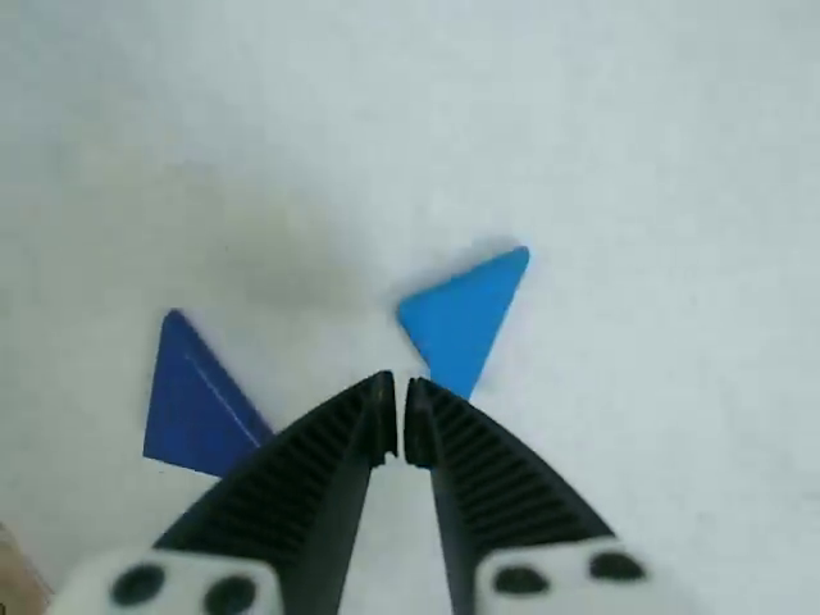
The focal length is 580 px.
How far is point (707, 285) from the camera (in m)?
0.135
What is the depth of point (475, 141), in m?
0.123
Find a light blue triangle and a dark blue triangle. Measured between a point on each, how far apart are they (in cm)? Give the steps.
Light blue triangle: at (463, 314), depth ≈ 13.8 cm
Dark blue triangle: at (192, 402), depth ≈ 15.1 cm
Offset in the image plane ≈ 7.4 cm
Depth offset = 15.1 - 13.8 = 1.3 cm
Distance = √(offset in the image plane² + depth offset²) = √(7.4² + 1.3²) = 7.5 cm
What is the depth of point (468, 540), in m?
0.084
